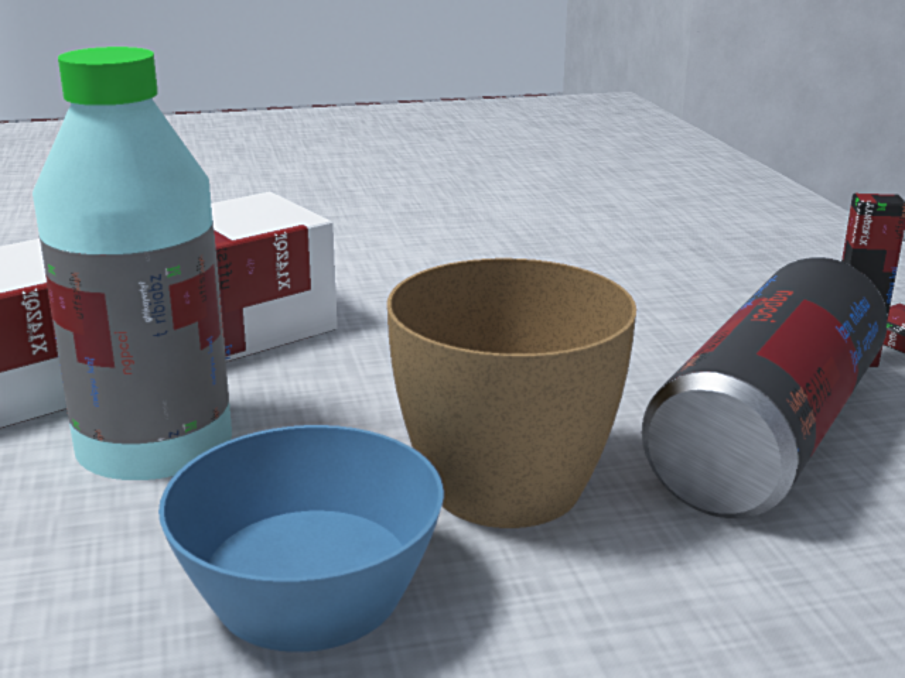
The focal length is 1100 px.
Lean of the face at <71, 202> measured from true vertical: 29°
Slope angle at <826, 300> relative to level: 21°
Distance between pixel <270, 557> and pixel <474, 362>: 3.4 in
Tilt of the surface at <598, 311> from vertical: 4°
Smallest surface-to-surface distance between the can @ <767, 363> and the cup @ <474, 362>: 0.4 in
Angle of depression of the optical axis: 25°
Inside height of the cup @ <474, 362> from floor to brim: 2.6 in
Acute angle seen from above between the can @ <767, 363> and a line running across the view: 58°
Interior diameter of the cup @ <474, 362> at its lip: 3.1 in
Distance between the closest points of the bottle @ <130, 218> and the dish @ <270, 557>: 1.7 in
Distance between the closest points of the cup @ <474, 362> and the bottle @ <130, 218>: 2.6 in
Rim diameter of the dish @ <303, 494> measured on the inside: 3.1 in
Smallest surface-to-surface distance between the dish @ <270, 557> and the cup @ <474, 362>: 0.3 in
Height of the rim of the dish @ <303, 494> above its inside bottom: 1.0 in
